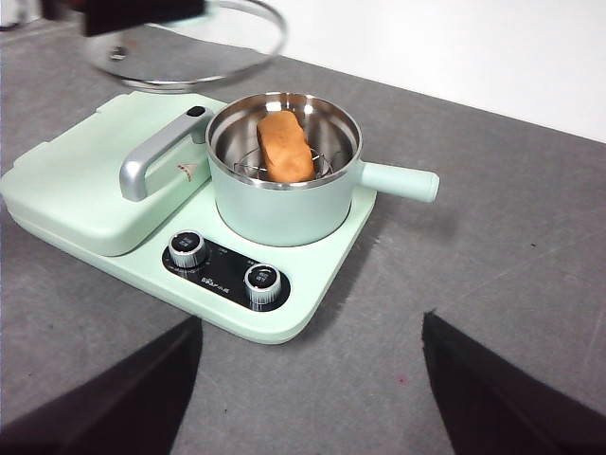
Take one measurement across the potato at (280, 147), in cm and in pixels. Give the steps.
Actual size: about 4.6 cm
Opposite edges: (262, 150), (307, 143)
Size in pixels = sqrt((307 - 262)^2 + (150 - 143)^2) = 46 px
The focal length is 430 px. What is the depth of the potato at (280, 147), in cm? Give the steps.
Depth = focal length * actual size / size in pixels = 430 * 4.6 / 46 = 43.0 cm
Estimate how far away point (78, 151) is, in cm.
47.2
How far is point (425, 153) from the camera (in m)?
0.646
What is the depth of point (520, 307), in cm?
46.7
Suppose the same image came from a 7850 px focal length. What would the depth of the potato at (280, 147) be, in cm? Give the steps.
Depth = focal length * actual size / size in pixels = 7850 * 4.6 / 46 = 785.0 cm
